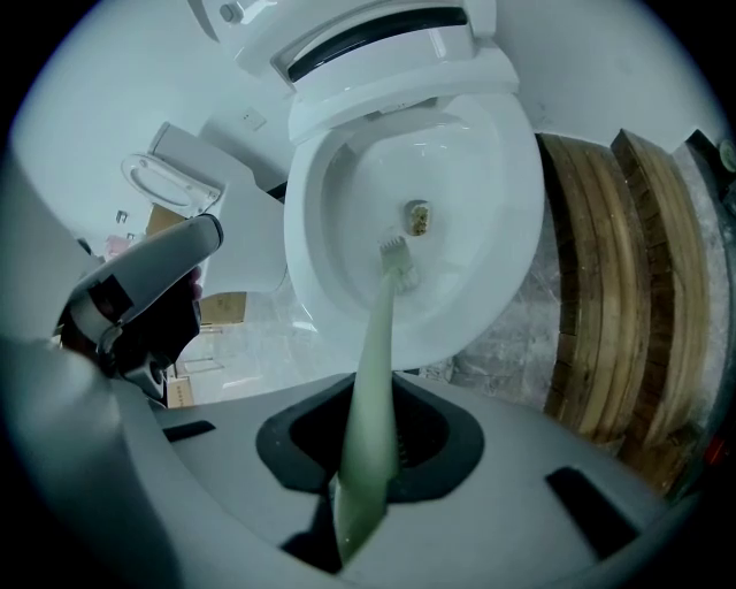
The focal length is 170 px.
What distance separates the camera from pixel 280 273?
31.65 inches

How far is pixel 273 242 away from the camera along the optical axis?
0.742 metres

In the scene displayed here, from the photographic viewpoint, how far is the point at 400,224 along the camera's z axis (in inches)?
16.48

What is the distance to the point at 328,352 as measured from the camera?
2.277 feet

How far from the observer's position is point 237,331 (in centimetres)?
102.2

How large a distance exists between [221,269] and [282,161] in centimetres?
56.3

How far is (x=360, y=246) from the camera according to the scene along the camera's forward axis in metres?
0.358

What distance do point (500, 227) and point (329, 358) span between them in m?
0.718

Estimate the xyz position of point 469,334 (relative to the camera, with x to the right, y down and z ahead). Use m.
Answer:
(0.088, 0.040, 0.142)

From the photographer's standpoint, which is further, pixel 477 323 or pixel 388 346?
pixel 477 323

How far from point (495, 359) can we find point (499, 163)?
511 mm

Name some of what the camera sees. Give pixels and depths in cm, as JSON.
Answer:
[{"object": "toilet brush", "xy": [376, 344], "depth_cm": 10.4}, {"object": "toilet bowl", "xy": [335, 194], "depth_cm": 31.5}, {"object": "soiled outlet", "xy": [418, 216], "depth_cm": 44.7}]

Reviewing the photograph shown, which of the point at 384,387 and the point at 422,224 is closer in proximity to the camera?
the point at 384,387

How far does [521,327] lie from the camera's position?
1.370ft

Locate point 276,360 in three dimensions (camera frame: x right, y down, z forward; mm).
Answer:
(-511, 378, 822)

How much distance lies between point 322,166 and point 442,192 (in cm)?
25.5

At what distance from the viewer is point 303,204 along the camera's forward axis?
24.7 cm
